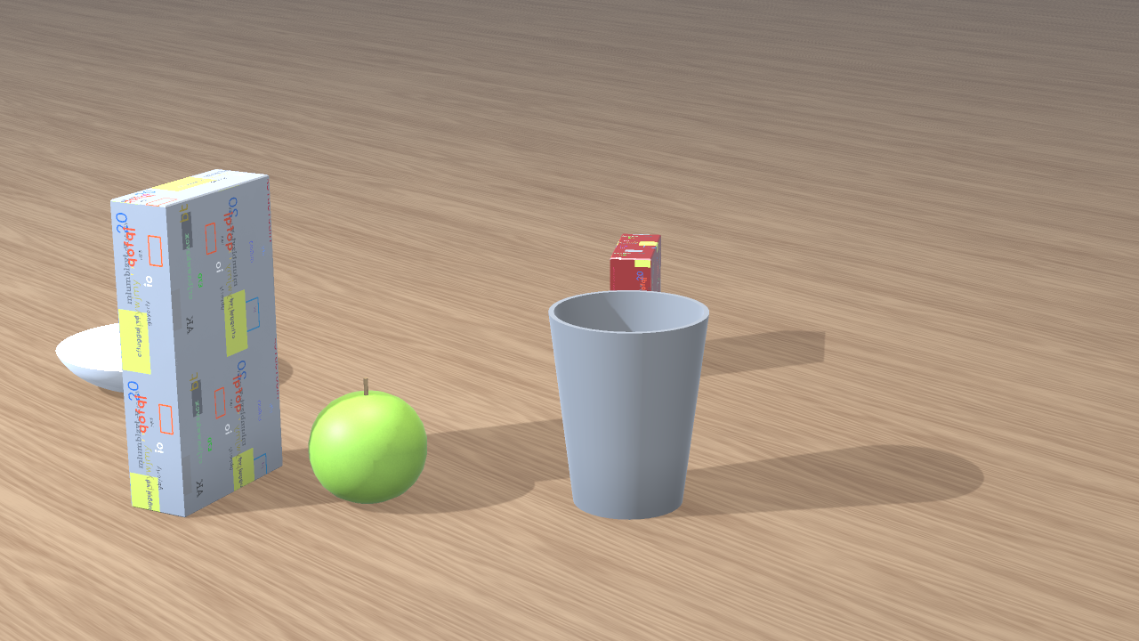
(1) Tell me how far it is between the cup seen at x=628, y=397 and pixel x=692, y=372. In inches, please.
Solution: 1.6 inches.
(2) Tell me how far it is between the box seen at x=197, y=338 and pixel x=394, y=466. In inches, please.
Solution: 5.2 inches.
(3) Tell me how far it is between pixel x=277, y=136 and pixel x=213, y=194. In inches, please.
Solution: 46.6 inches.
